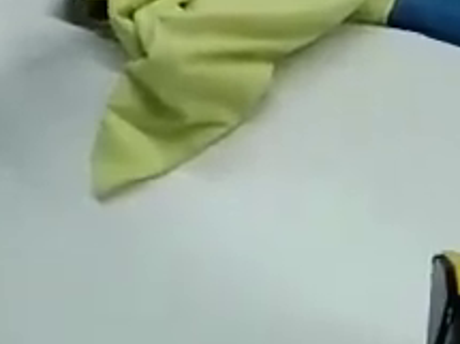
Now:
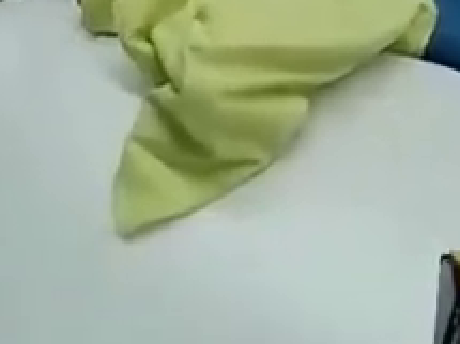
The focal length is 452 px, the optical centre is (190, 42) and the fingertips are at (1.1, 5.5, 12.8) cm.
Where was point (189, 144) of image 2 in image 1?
[160, 109]
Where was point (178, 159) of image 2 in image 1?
[150, 124]
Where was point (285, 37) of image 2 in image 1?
[250, 8]
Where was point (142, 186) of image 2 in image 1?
[117, 151]
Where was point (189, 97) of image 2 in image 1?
[156, 62]
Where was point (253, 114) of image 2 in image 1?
[217, 77]
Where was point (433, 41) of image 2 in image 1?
[396, 9]
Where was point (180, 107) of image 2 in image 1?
[151, 75]
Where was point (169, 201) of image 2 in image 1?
[142, 164]
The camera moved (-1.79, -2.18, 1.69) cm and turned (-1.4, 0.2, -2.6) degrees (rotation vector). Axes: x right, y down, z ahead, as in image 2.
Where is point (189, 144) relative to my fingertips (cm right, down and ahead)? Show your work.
In image 1: (160, 109)
Lens distortion: small
With the camera's turn undone = (160, 109) rotated by (1.4, -0.2, 2.6) degrees = (156, 96)
Parallax in y = 96 - 144 = -48 px
Pixels from centre = 96 - 42 = 54 px
Depth = (focal length · move down - pixels from centre · move ahead) / parallax = (452 · (-2.18) - 54 · 1.69) / (-48) = (-985.36 - 91.26) / (-48) = -1076.62 / (-48) = 22.4 cm
Right of the camera = (x - centre x) · depth / focal length = (189 - 190) · 22.4 / 452 = 0.0 cm
Down from the camera = (y - centre y) · depth / focal length = (144 - 42) · 22.4 / 452 = 5.1 cm
Offset = (right, down, depth) - fingertips = (0.0, 5.1, 22.4) - (1.1, 5.5, 12.8) = (-1.1, -0.4, 9.6) cm
Between the fingers? no
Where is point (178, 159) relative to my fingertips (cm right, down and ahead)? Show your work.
In image 1: (150, 124)
Lens distortion: small
With the camera's turn undone = (150, 124) rotated by (1.4, -0.2, 2.6) degrees = (145, 111)
Parallax in y = 111 - 159 = -48 px
Pixels from centre = 111 - 42 = 69 px
Depth = (focal length · move down - pixels from centre · move ahead) / parallax = (452 · (-2.18) - 69 · 1.69) / (-48) = (-985.36 - 116.61) / (-48) = -1101.97 / (-48) = 23.0 cm
Right of the camera ≈ -0.6 cm
Down from the camera ≈ 6.1 cm
Offset = (right, down, depth) - fingertips = (-0.6, 6.1, 23.0) - (1.1, 5.5, 12.8) = (-1.7, 0.6, 10.2) cm
Between the fingers? no
